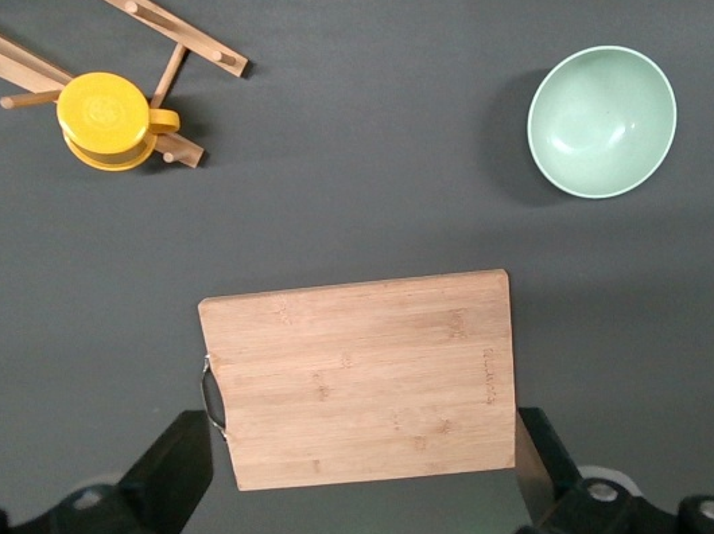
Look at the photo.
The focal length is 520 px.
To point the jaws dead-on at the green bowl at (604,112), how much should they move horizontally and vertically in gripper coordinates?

211 millimetres right and 161 millimetres up

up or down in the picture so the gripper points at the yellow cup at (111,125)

Up

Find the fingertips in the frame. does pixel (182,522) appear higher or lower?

Lower

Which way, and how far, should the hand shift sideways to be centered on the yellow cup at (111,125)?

222 millimetres left

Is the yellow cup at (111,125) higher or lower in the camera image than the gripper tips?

Higher

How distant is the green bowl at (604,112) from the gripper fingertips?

445 millimetres

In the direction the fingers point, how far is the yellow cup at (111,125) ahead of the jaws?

267 millimetres

